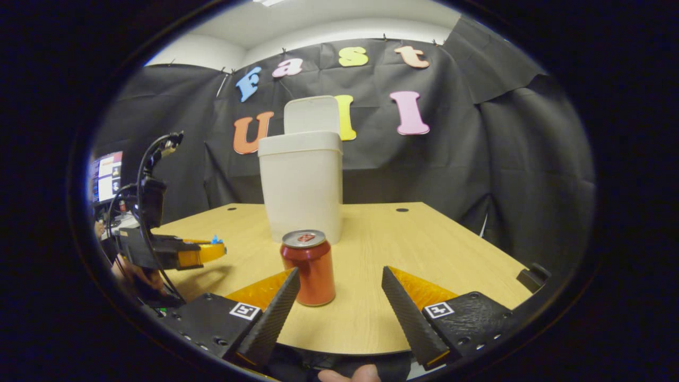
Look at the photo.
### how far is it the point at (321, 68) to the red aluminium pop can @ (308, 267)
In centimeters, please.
about 117.6 cm

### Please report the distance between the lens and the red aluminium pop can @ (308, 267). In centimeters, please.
about 17.0 cm

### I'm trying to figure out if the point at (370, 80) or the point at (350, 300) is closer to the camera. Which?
the point at (350, 300)

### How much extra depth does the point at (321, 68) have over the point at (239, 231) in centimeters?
about 29.5 cm

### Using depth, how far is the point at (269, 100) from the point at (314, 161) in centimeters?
about 88.4 cm

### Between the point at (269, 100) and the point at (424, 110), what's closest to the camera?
the point at (424, 110)

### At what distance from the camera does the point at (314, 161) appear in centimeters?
about 35.8 cm

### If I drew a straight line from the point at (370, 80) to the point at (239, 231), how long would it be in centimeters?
about 104.1 cm

